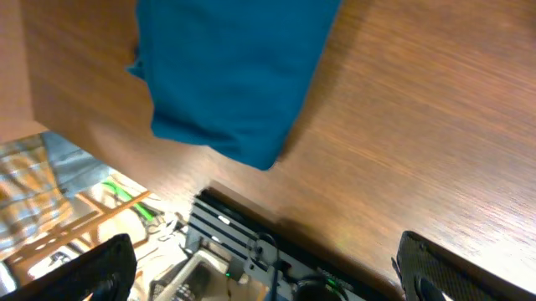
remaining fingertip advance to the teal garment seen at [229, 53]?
The teal garment seen at [229, 53] is 7.5 in ahead.

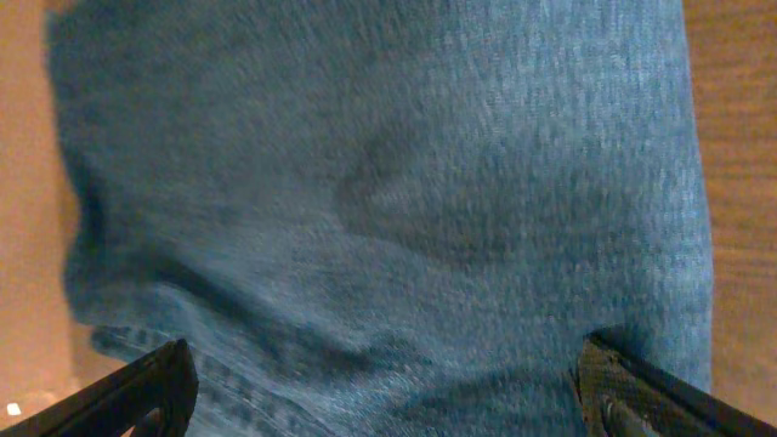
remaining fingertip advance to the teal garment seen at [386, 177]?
The teal garment seen at [386, 177] is 1.2 in ahead.

